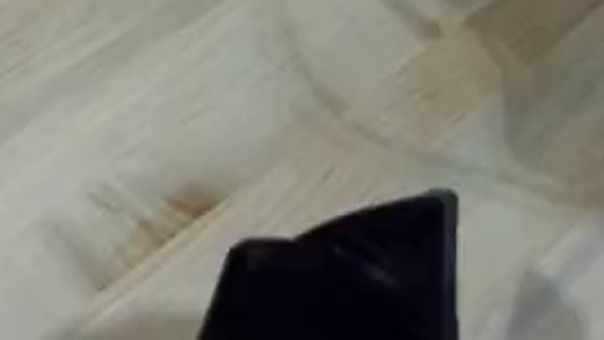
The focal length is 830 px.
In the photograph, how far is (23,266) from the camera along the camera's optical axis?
44.1 centimetres

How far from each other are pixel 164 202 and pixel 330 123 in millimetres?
98

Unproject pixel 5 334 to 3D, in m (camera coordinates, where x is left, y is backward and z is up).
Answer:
(0.138, -0.433, -0.078)

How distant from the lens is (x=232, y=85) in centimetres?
47.1

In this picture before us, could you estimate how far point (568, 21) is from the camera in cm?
49.8

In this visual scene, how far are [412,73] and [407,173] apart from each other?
61 mm

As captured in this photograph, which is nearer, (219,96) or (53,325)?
(53,325)

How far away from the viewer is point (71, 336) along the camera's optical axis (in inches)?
17.11

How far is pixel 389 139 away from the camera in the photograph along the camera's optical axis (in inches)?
18.53

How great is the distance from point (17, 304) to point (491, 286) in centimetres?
24.1

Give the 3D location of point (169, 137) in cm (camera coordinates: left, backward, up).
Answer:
(6.8, -46.2, 1.8)

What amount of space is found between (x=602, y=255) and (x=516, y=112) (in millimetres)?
99

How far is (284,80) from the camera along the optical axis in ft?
1.56

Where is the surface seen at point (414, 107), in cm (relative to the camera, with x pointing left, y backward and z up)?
(-6.5, -47.6, 3.6)

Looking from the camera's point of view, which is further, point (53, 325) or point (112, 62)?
point (112, 62)

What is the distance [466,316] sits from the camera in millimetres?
447

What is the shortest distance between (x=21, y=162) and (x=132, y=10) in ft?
0.33

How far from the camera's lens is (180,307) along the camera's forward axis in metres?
0.44

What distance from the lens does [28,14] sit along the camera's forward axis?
18.61 inches

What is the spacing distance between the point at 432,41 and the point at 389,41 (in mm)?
26
